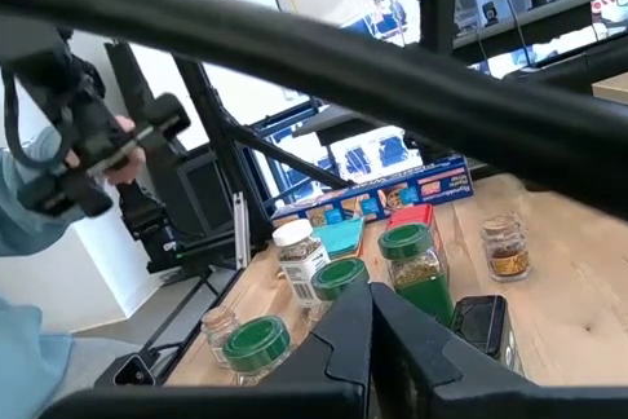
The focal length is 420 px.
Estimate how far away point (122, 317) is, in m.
2.377
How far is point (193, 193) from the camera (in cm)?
277.0
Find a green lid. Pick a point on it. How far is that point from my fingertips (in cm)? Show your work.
Where the fingertips would meet: pixel (371, 299), depth ≈ 10.9 cm
Green lid: pixel (257, 343), depth ≈ 27.6 cm
Forward = object depth - fingertip depth = 27.6 - 10.9 = 16.7 cm
Right of the fingertips ≈ -5.8 cm
Down from the fingertips ≈ 5.8 cm
Total distance = sqrt(forward^2 + right^2 + down^2) = sqrt(16.7^2 + (-5.8)^2 + 5.8^2) = 18.6 cm
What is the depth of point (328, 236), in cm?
67.8
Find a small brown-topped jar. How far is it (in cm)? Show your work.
Location: (504, 237)
Opposite edges: (499, 216), (512, 280)
Size in pixels = sqrt((512 - 499)^2 + (280 - 216)^2) = 65 px
Real size ≈ 6.6 cm
Depth = focal length * real size / size in pixels = 420 * 6.6 / 65 = 42.6 cm
